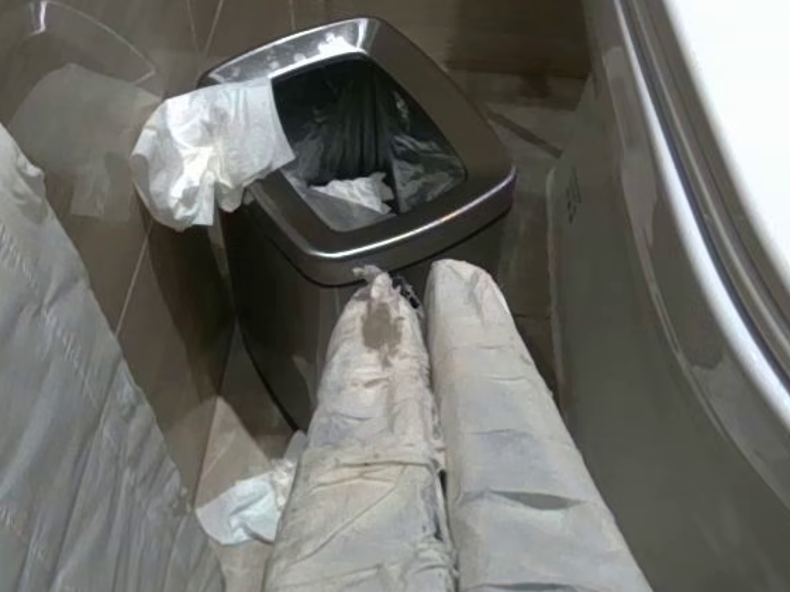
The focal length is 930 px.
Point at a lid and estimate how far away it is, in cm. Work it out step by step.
Location: (383, 121)
Edges: (253, 185), (473, 105)
Apparent span = √((473 − 253)² + (185 − 105)²) = 234 px
Real span ≈ 18.0 cm
Depth = focal length × real span / apparent span = 930 × 18.0 / 234 = 71.5 cm
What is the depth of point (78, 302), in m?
0.289
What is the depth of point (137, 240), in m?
0.652
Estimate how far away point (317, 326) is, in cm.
69.4
